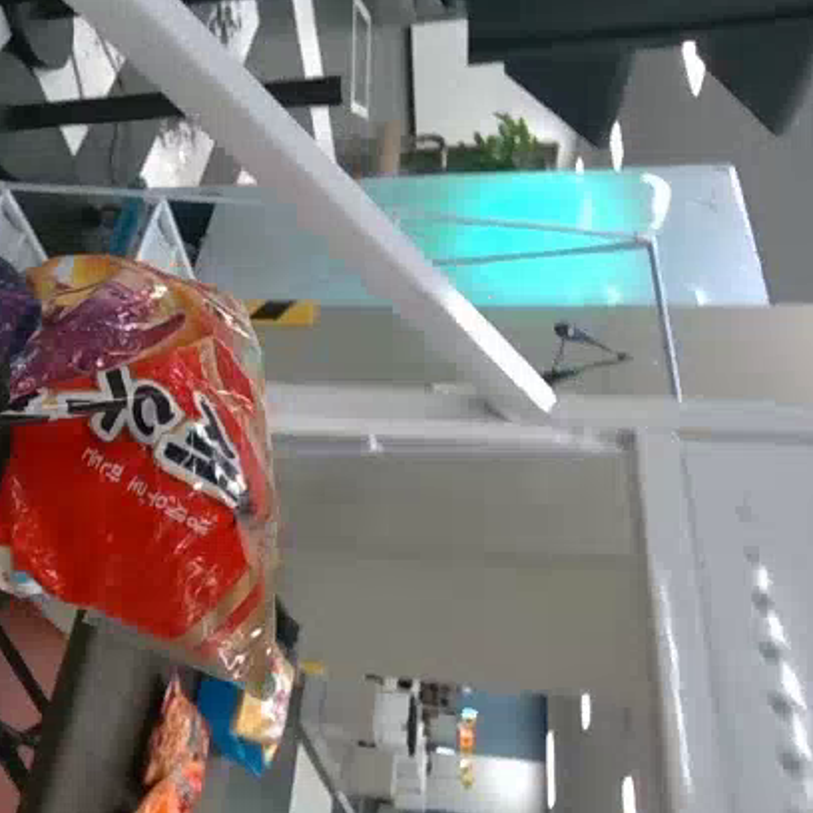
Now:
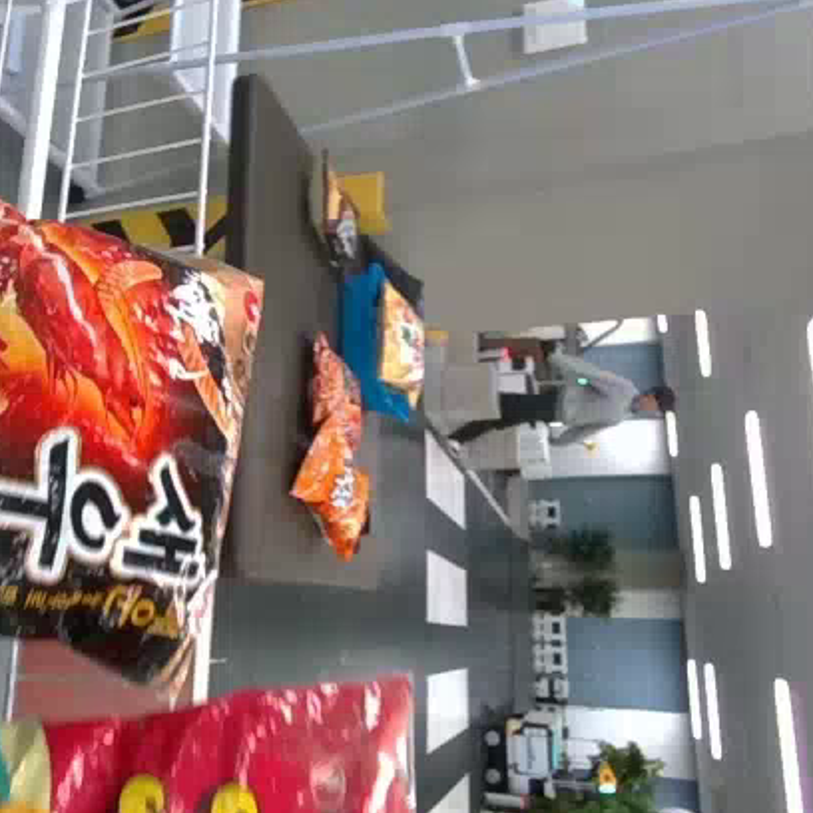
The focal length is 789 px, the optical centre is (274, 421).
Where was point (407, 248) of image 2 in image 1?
[297, 584]
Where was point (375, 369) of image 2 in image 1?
[230, 721]
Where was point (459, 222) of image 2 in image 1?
[347, 570]
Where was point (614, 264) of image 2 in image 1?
[495, 637]
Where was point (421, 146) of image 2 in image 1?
[321, 491]
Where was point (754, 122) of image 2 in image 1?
[627, 539]
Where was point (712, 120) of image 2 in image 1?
[591, 529]
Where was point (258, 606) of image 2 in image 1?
out of view
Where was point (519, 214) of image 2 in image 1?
[406, 575]
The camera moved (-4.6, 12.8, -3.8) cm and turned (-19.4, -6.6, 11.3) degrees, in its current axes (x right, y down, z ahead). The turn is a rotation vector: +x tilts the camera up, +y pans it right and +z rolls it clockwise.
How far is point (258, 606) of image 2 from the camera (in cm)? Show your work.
Same point in image 1: out of view, so can't triangulate
Estimated depth ≈ 302.7 cm
